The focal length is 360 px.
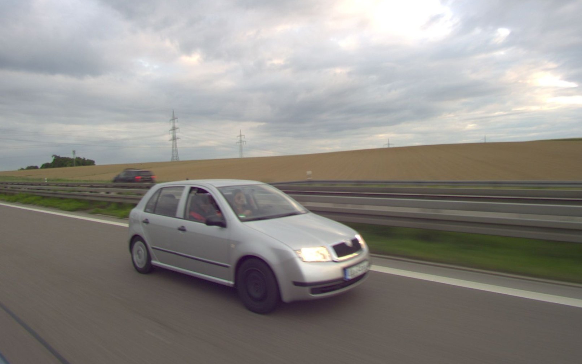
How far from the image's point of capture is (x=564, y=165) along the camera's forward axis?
5566cm

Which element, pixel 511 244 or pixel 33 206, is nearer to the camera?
pixel 511 244

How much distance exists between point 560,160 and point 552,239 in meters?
71.0

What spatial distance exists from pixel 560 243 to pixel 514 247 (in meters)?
0.62

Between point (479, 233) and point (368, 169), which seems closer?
point (479, 233)

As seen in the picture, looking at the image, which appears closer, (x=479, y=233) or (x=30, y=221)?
(x=479, y=233)

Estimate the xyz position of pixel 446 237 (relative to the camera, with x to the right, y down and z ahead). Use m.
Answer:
(2.99, 1.03, 7.15)

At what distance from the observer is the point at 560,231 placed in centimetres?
577

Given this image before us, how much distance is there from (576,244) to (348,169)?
6964 centimetres

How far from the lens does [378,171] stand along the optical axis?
219 feet

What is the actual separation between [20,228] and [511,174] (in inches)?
2165

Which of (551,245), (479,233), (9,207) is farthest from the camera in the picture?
(9,207)

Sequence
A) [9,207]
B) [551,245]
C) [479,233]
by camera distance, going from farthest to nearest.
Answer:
[9,207]
[479,233]
[551,245]

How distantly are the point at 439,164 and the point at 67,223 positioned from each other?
228 feet

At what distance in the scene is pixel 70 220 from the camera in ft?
39.6

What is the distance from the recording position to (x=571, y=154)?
7294 cm

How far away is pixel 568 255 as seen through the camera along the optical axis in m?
5.77

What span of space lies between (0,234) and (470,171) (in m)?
58.9

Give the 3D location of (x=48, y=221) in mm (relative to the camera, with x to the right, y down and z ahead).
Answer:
(-8302, 1319, 11939)

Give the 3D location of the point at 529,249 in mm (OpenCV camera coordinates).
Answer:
(3919, 1074, 6186)

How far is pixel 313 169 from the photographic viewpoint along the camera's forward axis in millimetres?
80230

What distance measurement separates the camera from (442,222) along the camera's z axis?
674 cm

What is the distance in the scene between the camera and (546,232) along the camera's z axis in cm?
586
